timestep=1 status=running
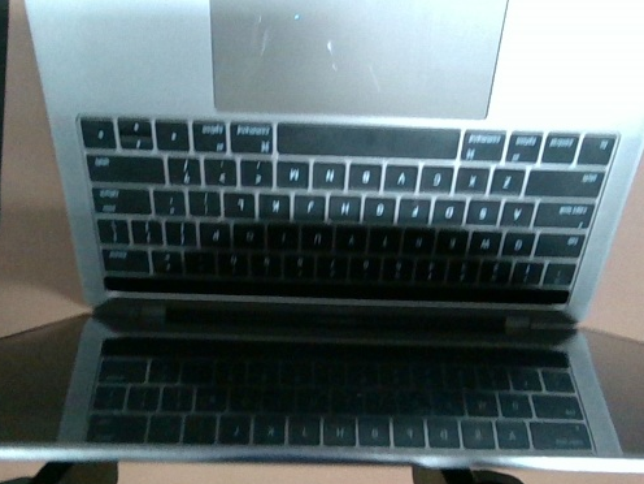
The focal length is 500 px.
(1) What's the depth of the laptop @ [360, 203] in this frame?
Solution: approximately 27.0 cm
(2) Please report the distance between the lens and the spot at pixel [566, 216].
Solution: approximately 27.8 cm
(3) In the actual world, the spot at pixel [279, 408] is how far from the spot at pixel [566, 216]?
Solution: approximately 18.5 cm
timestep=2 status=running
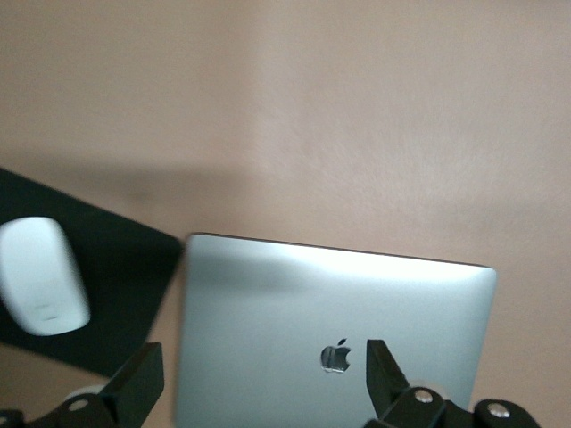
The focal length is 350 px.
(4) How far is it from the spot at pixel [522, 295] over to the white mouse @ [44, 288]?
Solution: approximately 46.3 cm
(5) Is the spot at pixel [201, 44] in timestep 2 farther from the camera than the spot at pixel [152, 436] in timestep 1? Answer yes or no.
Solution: yes
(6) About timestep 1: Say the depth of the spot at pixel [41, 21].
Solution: approximately 22.2 cm
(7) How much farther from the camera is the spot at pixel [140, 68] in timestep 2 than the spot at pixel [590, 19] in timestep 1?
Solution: 7.3 cm
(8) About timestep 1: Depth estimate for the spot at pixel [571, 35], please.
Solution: approximately 23.5 cm
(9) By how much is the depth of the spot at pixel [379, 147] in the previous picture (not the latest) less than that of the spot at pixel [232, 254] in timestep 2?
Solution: 6.9 cm
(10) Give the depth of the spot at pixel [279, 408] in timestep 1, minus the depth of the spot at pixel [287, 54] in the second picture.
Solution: -10.2 cm
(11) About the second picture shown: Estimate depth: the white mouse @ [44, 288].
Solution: approximately 30.4 cm
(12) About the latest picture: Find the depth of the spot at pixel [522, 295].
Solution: approximately 35.6 cm
